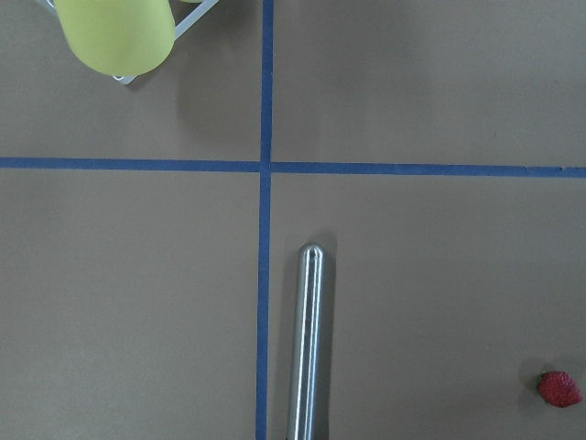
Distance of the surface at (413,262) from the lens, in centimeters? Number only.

38.4

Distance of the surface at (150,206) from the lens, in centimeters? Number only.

38.6

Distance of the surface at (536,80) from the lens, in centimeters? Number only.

37.8

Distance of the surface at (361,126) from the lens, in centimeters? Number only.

38.1

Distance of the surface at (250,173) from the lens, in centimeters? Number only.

38.4

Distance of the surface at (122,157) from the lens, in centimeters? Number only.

38.5

